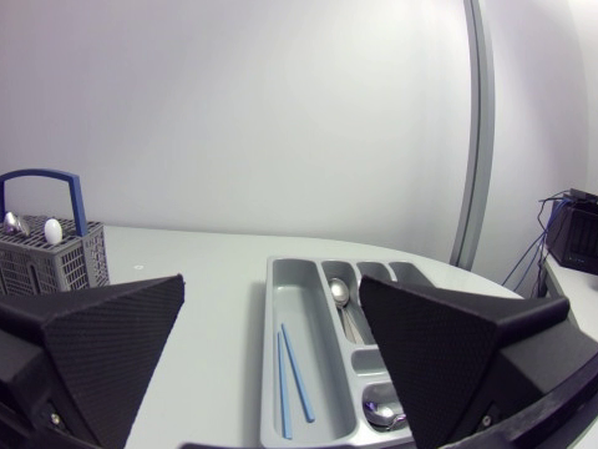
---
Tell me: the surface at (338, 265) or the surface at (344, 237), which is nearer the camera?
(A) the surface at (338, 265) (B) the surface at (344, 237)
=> A
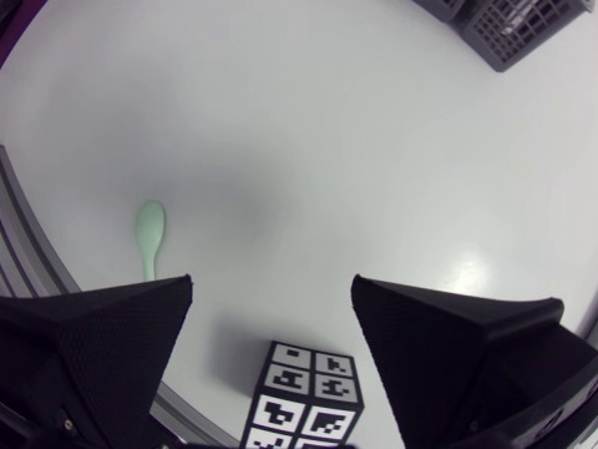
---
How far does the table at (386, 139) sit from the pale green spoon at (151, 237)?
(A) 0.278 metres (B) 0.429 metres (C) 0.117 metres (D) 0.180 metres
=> D
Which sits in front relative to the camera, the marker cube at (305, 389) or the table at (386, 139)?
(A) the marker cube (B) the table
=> A
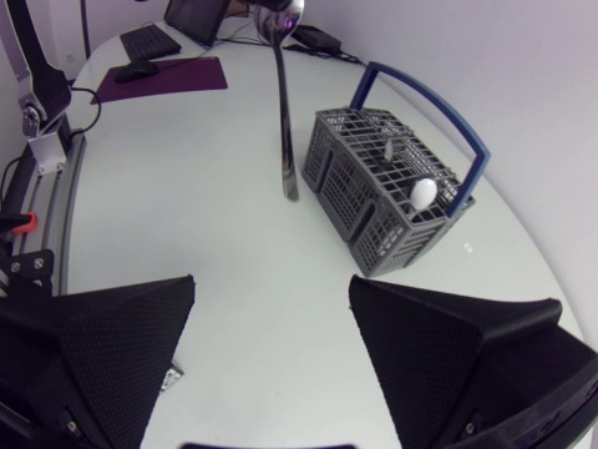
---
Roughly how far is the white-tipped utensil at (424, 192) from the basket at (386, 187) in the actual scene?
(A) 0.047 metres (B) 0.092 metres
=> A
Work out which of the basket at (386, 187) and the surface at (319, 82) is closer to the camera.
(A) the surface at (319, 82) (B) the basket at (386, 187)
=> B
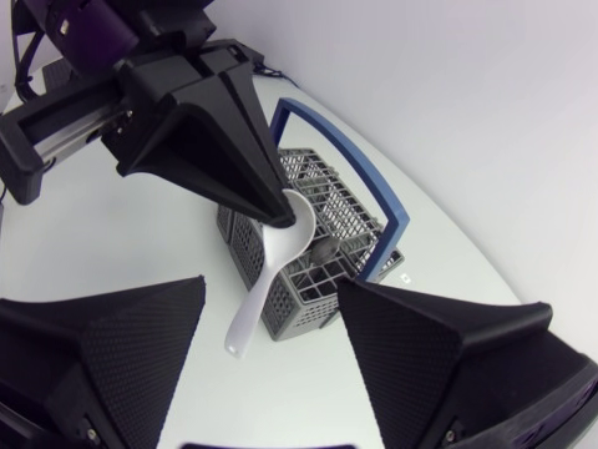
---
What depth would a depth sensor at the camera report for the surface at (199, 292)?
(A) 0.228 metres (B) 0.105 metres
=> B
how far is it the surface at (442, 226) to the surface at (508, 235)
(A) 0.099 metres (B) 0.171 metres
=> B
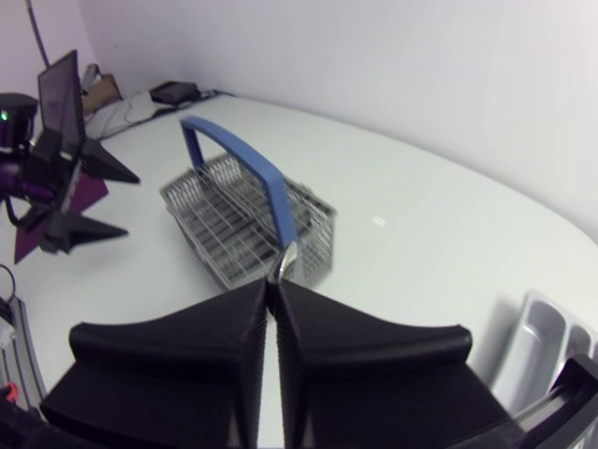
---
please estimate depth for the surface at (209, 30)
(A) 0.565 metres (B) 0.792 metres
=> B
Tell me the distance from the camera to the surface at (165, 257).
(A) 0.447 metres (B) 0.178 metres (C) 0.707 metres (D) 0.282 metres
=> A
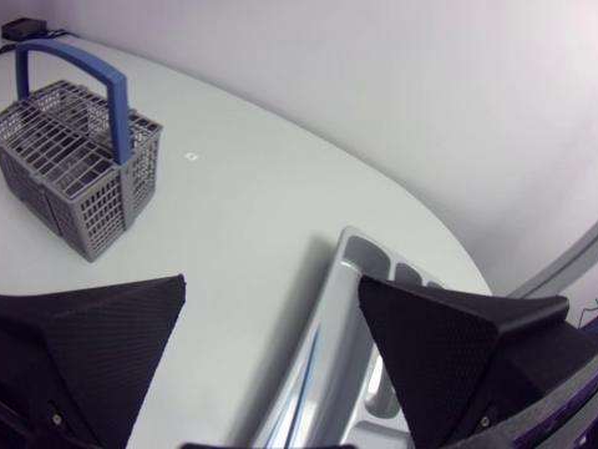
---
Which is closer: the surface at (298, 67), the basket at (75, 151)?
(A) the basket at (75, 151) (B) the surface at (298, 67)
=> A
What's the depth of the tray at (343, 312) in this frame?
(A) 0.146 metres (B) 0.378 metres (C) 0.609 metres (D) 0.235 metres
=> B
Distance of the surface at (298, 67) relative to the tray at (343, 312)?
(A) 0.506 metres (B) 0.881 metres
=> A
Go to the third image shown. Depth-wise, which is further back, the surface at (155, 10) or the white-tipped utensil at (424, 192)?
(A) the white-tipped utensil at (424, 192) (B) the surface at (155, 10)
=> B
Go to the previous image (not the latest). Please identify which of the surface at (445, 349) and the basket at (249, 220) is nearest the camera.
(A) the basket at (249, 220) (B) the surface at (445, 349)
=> B
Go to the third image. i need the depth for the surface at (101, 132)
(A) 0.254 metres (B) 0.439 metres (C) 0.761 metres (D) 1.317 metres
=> B
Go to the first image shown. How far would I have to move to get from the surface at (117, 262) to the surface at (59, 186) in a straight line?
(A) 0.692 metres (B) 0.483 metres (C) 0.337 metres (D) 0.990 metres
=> B
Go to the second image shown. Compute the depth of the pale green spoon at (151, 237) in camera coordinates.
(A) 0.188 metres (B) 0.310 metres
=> A
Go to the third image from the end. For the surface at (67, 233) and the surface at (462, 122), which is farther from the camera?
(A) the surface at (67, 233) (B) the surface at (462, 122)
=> B
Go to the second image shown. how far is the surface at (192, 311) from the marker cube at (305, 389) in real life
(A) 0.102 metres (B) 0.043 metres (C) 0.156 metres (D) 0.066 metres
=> A
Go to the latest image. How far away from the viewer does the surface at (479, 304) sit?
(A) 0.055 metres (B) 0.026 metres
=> A
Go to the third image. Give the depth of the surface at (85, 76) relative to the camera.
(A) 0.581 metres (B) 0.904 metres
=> A
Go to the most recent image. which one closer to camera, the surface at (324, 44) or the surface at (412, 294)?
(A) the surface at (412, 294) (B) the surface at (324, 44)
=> A
